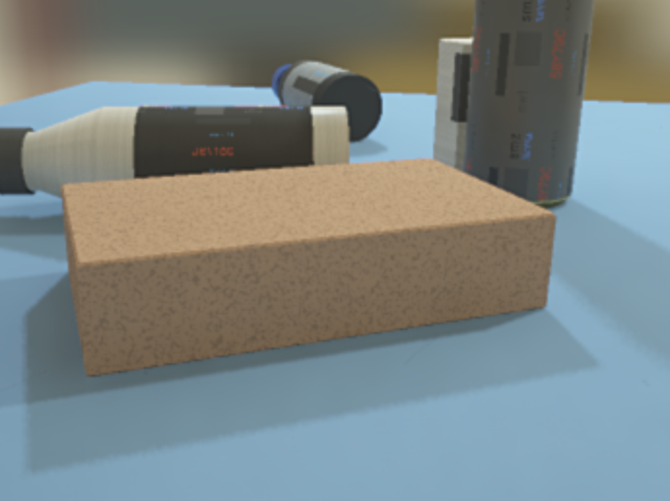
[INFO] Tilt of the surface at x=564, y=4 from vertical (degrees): 0 degrees
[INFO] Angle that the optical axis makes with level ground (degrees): 19 degrees
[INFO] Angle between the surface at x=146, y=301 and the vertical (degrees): 0 degrees
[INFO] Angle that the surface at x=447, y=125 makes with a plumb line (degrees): 0 degrees
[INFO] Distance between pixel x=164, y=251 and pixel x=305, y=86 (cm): 33.3cm
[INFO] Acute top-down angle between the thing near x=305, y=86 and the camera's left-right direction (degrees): 69 degrees
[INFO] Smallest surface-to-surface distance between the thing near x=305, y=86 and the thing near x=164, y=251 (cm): 18.5cm
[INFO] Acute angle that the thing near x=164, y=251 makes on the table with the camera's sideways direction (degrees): 21 degrees
